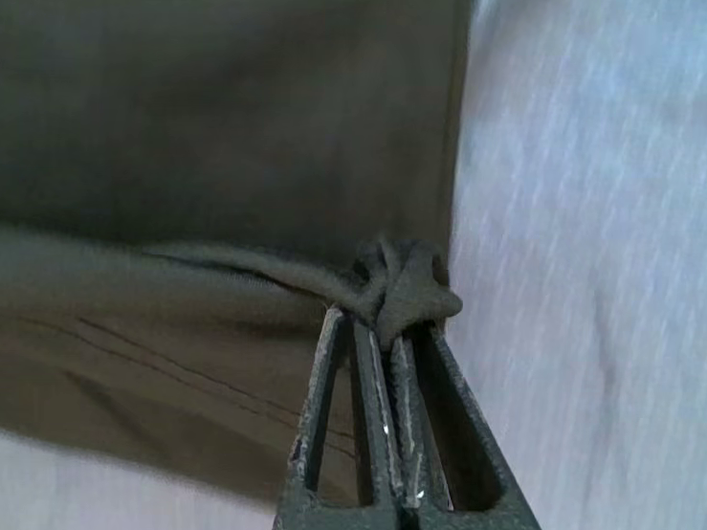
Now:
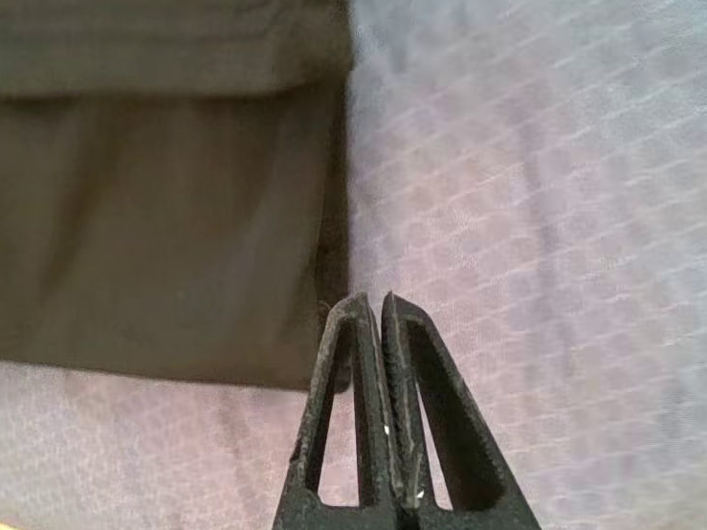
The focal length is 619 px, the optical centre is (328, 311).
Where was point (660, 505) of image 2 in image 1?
out of view
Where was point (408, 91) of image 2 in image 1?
[501, 250]
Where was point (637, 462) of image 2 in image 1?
out of view
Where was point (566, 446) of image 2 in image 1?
out of view
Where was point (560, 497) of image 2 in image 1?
out of view
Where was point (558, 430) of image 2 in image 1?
out of view
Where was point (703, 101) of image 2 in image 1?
out of view
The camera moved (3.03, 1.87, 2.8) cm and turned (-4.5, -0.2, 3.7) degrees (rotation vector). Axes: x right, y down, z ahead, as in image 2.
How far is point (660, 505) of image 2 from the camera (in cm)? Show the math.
Match in image 1: out of view, so can't triangulate
Depth ≈ 17.2 cm
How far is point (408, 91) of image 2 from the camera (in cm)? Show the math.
Match in image 1: (501, 250)
Lens distortion: small
With the camera's turn undone = (501, 250) rotated by (4.5, 0.2, -3.7) degrees = (499, 189)
Shift in y = 189 − 91 = 98 px
Pixels from centre = 189 − 311 = -122 px
Depth = (focal length × move down − pixels from centre × move ahead) ÷ shift = (619 × 1.87 − (-122) × 2.8) ÷ 98 = (1157.53 − (-341.6)) ÷ 98 = 1499.13 ÷ 98 = 15.3 cm
